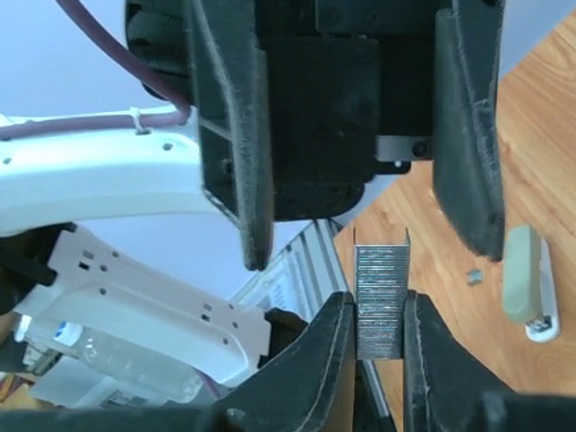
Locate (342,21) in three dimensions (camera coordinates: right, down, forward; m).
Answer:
(0.018, -0.062, 0.183)

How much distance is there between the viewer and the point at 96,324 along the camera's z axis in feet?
1.53

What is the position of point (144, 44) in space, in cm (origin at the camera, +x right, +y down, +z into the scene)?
(-6.1, -7.4, 26.0)

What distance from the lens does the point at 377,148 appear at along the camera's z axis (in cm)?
19.6

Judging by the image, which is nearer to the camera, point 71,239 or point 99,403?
point 71,239

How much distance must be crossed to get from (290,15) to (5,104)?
23.89 inches

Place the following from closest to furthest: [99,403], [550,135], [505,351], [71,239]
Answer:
[71,239], [505,351], [550,135], [99,403]

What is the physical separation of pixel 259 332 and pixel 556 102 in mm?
405

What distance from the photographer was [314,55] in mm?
184

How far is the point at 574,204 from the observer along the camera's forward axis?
508 millimetres

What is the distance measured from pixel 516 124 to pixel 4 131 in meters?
0.51

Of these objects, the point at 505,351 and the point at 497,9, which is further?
the point at 505,351

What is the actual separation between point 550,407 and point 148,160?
1.033ft

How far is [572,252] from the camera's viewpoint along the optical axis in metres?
0.48

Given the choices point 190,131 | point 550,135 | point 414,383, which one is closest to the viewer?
point 414,383

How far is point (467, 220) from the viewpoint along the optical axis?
138 millimetres

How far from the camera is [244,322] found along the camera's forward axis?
0.52 meters

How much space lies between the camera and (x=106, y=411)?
3.6 centimetres

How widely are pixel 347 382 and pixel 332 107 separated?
4.31 inches

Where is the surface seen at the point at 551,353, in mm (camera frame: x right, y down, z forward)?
(225, 118, 451)

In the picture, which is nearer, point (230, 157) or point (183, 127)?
point (230, 157)

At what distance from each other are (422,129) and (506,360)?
0.36 metres

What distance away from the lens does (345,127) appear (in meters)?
0.19
